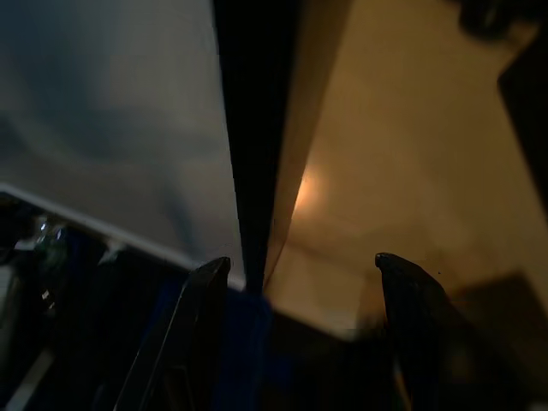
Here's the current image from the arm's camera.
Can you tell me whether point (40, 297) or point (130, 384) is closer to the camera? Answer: point (130, 384)
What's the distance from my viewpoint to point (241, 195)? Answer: approx. 252 millimetres
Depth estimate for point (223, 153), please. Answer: approx. 208 millimetres
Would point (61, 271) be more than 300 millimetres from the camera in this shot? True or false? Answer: true
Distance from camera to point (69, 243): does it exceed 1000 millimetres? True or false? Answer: false
